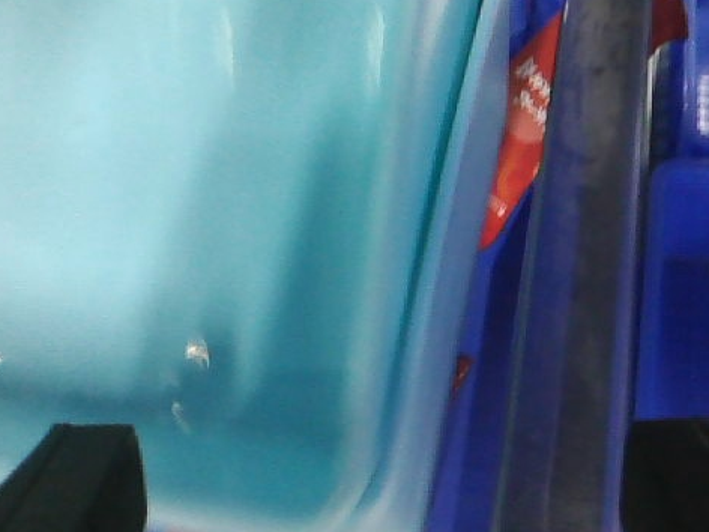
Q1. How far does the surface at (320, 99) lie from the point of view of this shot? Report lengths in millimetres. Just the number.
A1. 278

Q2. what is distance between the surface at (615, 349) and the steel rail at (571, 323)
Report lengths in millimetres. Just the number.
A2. 17

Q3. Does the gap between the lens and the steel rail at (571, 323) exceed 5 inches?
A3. Yes.

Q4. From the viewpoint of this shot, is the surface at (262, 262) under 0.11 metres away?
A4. No.

